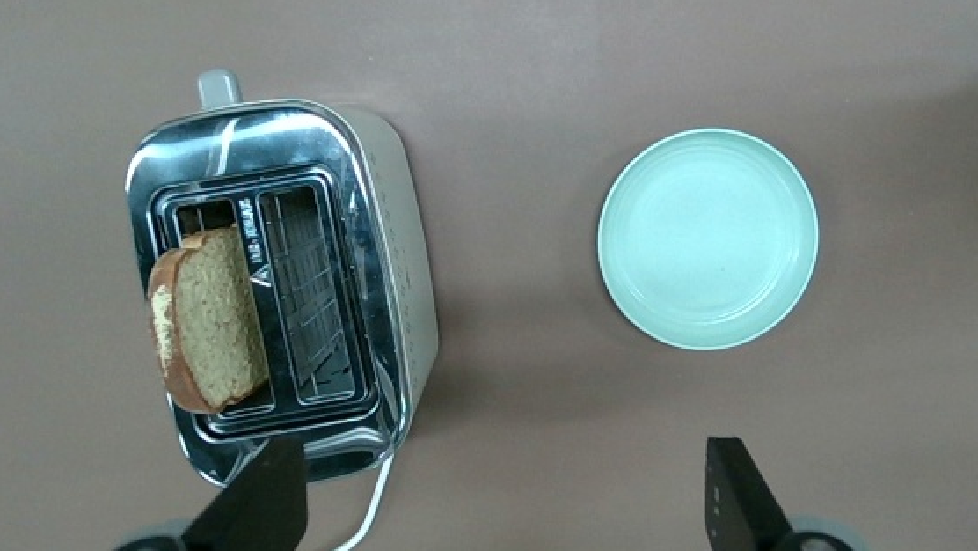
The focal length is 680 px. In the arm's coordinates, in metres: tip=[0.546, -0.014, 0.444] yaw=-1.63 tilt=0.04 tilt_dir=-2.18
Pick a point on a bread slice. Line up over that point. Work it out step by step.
Bread slice: at (199, 291)
Spot straight below the gripper: (521, 208)
Error right in the image ≈ -0.191 m
Error up in the image ≈ -0.017 m
Image right, in the arm's axes = (cos(yaw), sin(yaw)) = (cos(-1.63), sin(-1.63)) = (-0.059, -0.998)
Image up, in the arm's axes = (-sin(yaw), cos(yaw)) = (0.998, -0.059)
Move = error right * image right + error up * image up = -0.191 * (-0.059, -0.998) + (-0.017) * (0.998, -0.059) = (-0.006, 0.192) m
Goal = tip + move = (0.546, -0.014) + (-0.006, 0.192) = (0.540, 0.178) m
Distance to move = sqrt((-0.006)^2 + 0.192^2) = 0.192 m
Lined up to begin with (within 0.02 m)? 0.192 >= 0.02, so no
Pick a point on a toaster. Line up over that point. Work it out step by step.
Toaster: at (312, 178)
Spot straight below the gripper: (521, 208)
Error right in the image ≈ -0.128 m
Error up in the image ≈ 0.046 m
Image right, in the arm's axes = (cos(yaw), sin(yaw)) = (cos(-1.63), sin(-1.63)) = (-0.059, -0.998)
Image up, in the arm's axes = (-sin(yaw), cos(yaw)) = (0.998, -0.059)
Move = error right * image right + error up * image up = -0.128 * (-0.059, -0.998) + 0.046 * (0.998, -0.059) = (0.053, 0.125) m
Goal = tip + move = (0.546, -0.014) + (0.053, 0.125) = (0.599, 0.111) m
Distance to move = sqrt(0.053^2 + 0.125^2) = 0.136 m
Lined up to begin with (within 0.02 m)? 0.136 >= 0.02, so no
